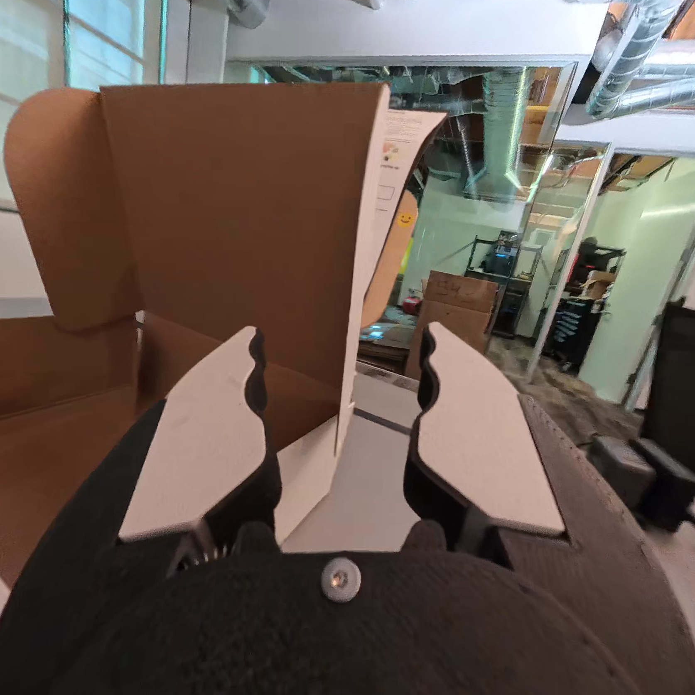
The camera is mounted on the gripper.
depth check: the point at (587, 172) vs the upright lid located at (227, 206), which is farther
[A] the point at (587, 172)
[B] the upright lid located at (227, 206)

A

distance camera the point at (507, 523)
[A] 6.1 cm
[B] 11.1 cm

A

farther from camera: the point at (524, 474) than the point at (331, 237)?
[A] No
[B] Yes

A

What distance is the point at (97, 161) from the camera at?
[A] 32.7 cm
[B] 51.9 cm

A

